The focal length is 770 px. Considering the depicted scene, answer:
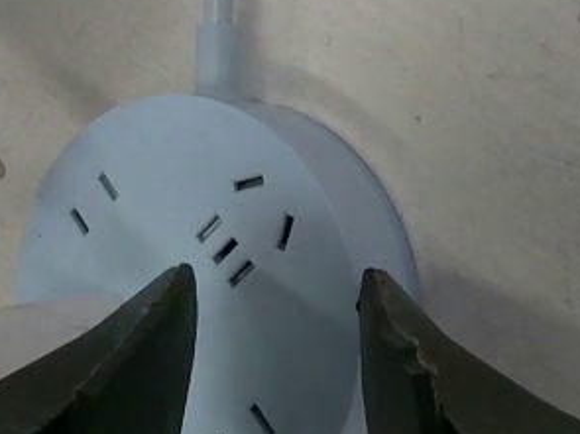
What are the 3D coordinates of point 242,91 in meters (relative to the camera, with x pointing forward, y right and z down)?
(0.199, -0.012, -0.032)

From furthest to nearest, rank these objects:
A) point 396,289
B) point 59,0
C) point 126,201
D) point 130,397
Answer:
1. point 59,0
2. point 126,201
3. point 396,289
4. point 130,397

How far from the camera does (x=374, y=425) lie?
116 millimetres

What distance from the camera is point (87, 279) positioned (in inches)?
7.14

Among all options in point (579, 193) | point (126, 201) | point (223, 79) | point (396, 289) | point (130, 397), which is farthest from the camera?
point (223, 79)

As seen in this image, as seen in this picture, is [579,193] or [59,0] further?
[59,0]

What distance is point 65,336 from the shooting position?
0.162 m

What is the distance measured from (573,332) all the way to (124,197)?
10.2 cm

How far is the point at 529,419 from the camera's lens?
0.078 m

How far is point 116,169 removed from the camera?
0.180m

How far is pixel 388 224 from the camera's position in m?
0.171

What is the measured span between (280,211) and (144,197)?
3.5cm

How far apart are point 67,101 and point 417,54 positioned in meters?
0.112

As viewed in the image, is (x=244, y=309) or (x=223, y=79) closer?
(x=244, y=309)

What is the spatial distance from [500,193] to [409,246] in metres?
0.024

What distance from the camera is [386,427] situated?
4.02 inches

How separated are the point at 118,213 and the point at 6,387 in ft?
0.300

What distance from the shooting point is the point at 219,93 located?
200 mm

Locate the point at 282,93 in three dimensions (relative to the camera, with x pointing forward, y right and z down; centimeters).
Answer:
(19.3, -0.2, -3.1)

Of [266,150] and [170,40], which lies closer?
[266,150]

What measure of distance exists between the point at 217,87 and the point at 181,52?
0.017 metres

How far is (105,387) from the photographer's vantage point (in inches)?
3.49

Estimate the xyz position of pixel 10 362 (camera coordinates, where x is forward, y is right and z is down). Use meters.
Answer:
(0.148, -0.053, 0.028)
